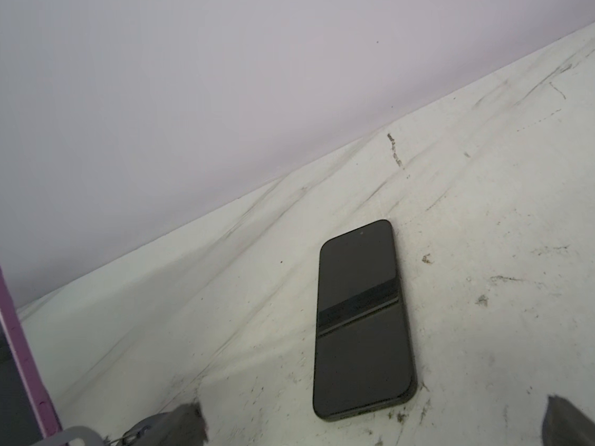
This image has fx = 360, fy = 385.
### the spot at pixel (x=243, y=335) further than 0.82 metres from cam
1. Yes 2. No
2

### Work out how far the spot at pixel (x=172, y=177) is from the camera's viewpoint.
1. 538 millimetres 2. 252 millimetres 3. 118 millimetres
1

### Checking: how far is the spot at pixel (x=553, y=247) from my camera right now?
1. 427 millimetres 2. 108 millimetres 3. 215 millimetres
3

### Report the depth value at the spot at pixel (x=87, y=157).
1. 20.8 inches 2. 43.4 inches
1

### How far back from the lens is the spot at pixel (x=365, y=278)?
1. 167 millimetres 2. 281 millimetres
2

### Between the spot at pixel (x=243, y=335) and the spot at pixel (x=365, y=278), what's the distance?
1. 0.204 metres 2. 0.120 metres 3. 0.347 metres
2

